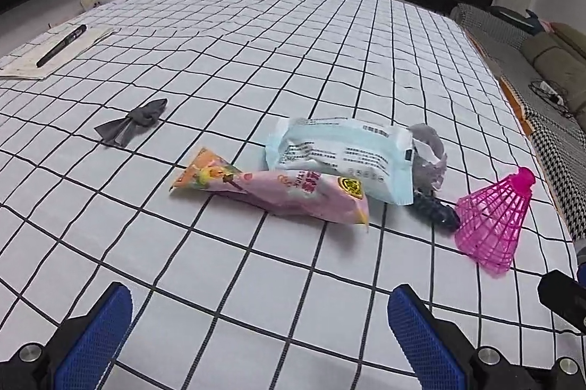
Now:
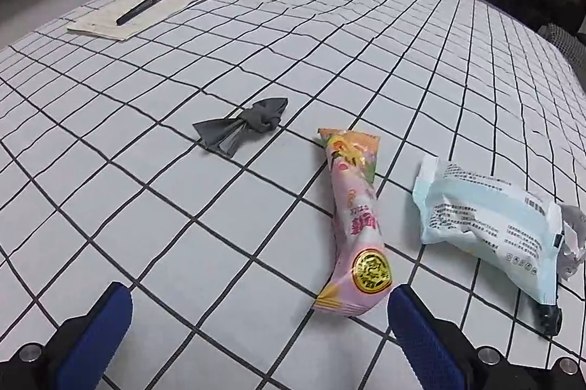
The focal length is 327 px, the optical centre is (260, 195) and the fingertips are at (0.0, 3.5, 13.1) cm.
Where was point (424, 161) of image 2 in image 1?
[278, 123]
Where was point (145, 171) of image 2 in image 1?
[63, 167]
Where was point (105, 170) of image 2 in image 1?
[35, 173]
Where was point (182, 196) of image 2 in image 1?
[90, 179]
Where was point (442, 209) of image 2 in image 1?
[288, 151]
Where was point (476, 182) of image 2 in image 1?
[315, 124]
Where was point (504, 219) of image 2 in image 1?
[342, 144]
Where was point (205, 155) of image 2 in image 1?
[106, 149]
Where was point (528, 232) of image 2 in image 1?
[368, 150]
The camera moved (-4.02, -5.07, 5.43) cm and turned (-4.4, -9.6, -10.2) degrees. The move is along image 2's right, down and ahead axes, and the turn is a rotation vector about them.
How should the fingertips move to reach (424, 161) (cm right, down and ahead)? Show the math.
In image 1: (278, 123)
Lens distortion: too large to triangulate
Estimated depth: about 20.4 cm
Right of the camera: about 11.3 cm
Down from the camera: about -2.4 cm
Offset = (right, down, depth) - fingertips = (11.3, -2.4, 20.4) - (0.0, 3.5, 13.1) = (11.3, -5.9, 7.3) cm
Between the fingers? no
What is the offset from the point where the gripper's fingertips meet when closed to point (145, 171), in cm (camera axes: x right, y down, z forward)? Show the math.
In image 1: (63, 167)
Lens distortion: too large to triangulate
Estimated depth: about 19.8 cm
Right of the camera: about -7.3 cm
Down from the camera: about -1.6 cm
Offset = (right, down, depth) - fingertips = (-7.3, -1.6, 19.8) - (0.0, 3.5, 13.1) = (-7.3, -5.1, 6.7) cm
Between the fingers? no
